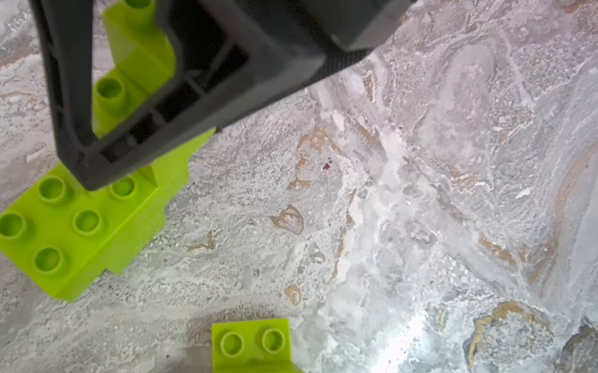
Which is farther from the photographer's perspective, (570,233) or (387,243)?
(570,233)

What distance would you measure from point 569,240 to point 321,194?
0.147 m

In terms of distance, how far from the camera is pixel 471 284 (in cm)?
18.4

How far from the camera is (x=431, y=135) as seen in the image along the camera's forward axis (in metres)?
0.209

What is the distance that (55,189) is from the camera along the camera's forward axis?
113 mm

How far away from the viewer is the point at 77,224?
0.365ft

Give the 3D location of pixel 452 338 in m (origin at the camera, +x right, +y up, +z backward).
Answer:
(0.076, -0.072, -0.172)

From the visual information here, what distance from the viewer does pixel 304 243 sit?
0.170 m

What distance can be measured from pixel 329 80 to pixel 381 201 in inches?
2.79

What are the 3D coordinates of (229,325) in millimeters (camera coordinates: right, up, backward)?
(-28, -53, -132)

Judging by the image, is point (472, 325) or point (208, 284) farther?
point (472, 325)

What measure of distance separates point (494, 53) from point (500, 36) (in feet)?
0.049

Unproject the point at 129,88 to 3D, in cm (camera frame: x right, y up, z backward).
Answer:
(-5.4, 2.9, -10.9)

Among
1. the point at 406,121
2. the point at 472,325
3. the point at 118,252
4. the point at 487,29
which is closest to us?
the point at 118,252

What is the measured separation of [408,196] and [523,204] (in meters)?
0.071

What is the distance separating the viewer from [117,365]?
0.133m

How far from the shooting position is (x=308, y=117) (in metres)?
0.194

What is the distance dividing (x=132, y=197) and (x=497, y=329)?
0.184 metres

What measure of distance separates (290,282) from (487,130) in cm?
14.8

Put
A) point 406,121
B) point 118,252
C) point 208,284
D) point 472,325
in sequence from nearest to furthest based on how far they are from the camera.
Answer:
point 118,252 < point 208,284 < point 472,325 < point 406,121

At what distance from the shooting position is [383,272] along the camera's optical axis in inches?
6.88

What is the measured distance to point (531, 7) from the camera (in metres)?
0.261
